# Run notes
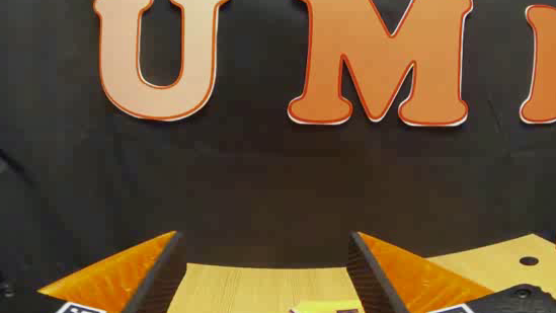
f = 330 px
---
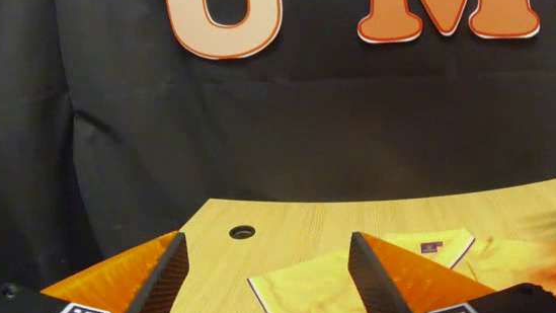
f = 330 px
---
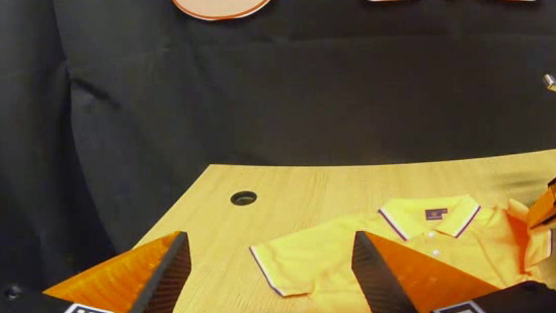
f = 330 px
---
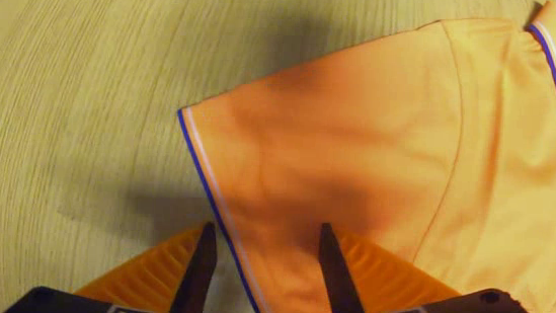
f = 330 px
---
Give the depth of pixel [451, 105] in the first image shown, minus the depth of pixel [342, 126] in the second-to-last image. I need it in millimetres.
-94 mm
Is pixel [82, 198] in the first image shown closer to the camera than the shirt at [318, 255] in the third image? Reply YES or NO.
NO
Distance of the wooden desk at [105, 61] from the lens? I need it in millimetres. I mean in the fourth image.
163 mm
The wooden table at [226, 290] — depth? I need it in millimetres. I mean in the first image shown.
608 mm
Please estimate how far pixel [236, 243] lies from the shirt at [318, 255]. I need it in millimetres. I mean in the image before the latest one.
138 mm
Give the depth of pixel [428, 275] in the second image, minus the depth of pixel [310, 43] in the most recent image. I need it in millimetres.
-50 mm
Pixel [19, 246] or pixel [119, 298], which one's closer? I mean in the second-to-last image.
pixel [119, 298]
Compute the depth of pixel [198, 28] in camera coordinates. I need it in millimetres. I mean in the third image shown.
611 mm
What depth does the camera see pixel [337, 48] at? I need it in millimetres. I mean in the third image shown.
575 mm
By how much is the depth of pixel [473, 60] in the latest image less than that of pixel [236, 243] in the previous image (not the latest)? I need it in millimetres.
372 mm
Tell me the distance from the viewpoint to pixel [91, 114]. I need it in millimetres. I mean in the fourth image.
162 mm
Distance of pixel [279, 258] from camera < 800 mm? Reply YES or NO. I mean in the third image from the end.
YES
